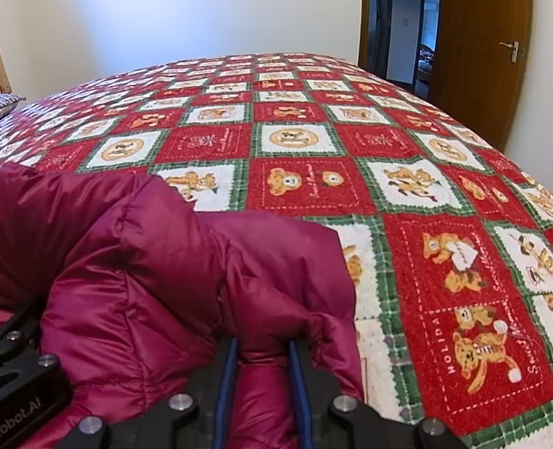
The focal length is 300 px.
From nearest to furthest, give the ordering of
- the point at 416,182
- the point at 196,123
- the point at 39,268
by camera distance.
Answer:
the point at 39,268 < the point at 416,182 < the point at 196,123

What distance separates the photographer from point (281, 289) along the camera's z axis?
0.12 meters

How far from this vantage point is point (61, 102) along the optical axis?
0.69 metres

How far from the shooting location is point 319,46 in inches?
68.37

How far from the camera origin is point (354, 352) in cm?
10.7

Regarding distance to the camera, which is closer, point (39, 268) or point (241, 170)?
point (39, 268)

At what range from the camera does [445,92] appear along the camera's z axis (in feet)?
6.95

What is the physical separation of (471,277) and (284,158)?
0.603ft

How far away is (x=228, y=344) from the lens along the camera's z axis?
10.3cm

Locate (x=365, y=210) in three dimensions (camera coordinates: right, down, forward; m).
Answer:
(0.065, -0.012, 0.208)

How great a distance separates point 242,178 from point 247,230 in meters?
0.11

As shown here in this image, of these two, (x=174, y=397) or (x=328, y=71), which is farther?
(x=328, y=71)

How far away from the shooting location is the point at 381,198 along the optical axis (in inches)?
8.66

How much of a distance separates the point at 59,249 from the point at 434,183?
0.29 meters

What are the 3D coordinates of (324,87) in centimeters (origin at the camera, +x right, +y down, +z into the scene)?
(9.2, -26.6, 51.7)

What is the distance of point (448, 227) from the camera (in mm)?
196

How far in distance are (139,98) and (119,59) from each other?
1543mm

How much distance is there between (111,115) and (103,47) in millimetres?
1671

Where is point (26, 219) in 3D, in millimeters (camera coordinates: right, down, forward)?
(-120, -9, 106)

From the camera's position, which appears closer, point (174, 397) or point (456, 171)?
point (174, 397)

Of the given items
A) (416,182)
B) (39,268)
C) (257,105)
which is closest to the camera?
(39,268)

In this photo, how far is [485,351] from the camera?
11.8 cm

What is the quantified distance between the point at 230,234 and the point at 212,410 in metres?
0.08
